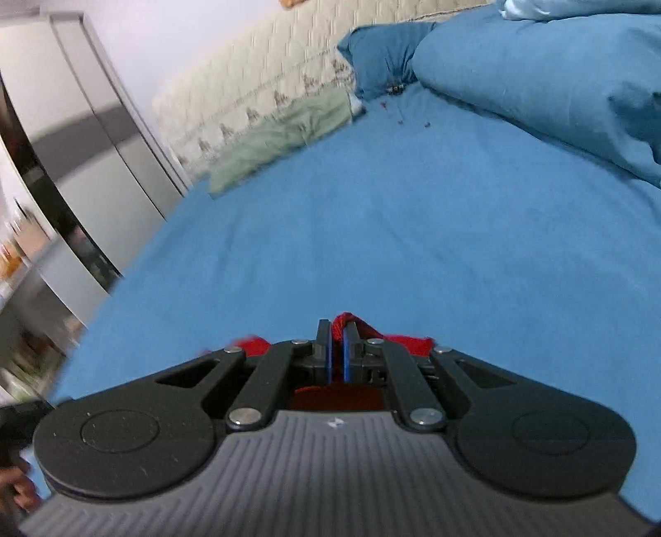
Q1. depth of the spot at (496, 134)
A rough figure will do. Use a full sentence.
A1. Along the camera's viewing axis, the spot at (496, 134) is 493 millimetres out.

Q2. depth of the spot at (453, 387)
A rough figure will do. Use a full sentence.
A2. Along the camera's viewing axis, the spot at (453, 387) is 71 millimetres out.

Q3. depth of the spot at (522, 361)
A rough figure will do. Use a full sentence.
A3. Along the camera's viewing axis, the spot at (522, 361) is 205 millimetres out.

Q4. depth of the spot at (272, 161)
A rough figure will do. Use a full sentence.
A4. Along the camera's viewing axis, the spot at (272, 161) is 1063 millimetres out.

Q5. depth of the spot at (534, 91)
A rough figure will do. Use a full sentence.
A5. Along the camera's viewing axis, the spot at (534, 91) is 346 millimetres out.

